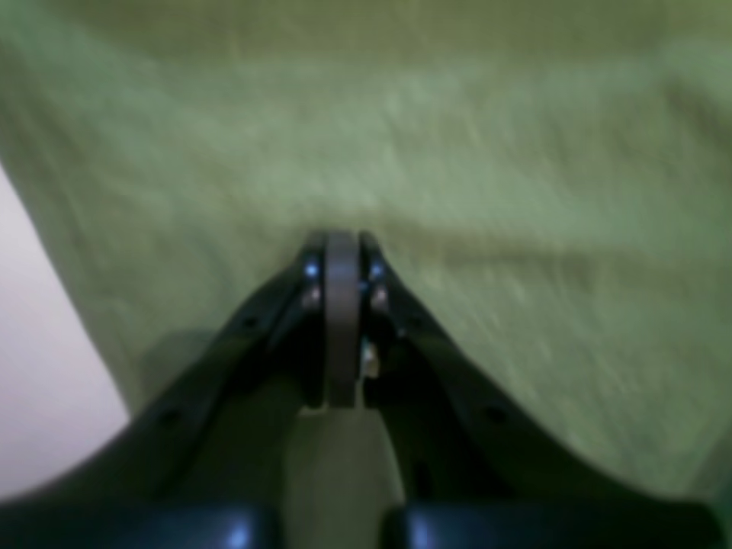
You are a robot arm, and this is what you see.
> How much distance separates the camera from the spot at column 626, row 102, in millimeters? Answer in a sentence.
Looking through the camera, the spot at column 626, row 102 is about 143 millimeters away.
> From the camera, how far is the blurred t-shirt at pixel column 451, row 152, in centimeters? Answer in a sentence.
Looking through the camera, the blurred t-shirt at pixel column 451, row 152 is about 13.9 centimeters away.
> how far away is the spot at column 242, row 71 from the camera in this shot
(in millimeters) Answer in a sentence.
Looking through the camera, the spot at column 242, row 71 is about 131 millimeters away.
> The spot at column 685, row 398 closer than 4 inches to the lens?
Nope
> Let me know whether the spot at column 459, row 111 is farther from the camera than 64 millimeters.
Yep
